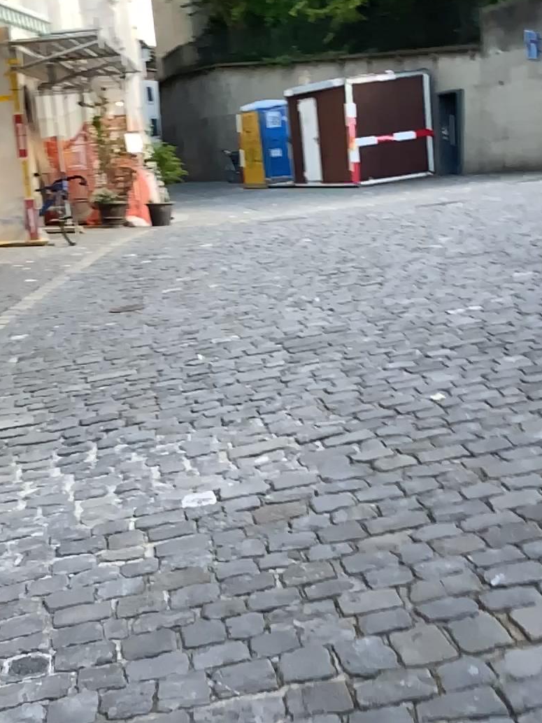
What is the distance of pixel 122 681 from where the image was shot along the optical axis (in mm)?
2586

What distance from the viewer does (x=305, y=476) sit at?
3.85m

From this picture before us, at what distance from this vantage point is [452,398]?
4.54m

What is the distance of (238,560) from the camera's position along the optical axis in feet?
10.5

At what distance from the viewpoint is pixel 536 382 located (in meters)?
4.57

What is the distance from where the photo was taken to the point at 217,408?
4938mm

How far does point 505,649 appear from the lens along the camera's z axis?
2.50 metres

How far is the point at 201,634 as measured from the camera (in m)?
2.77
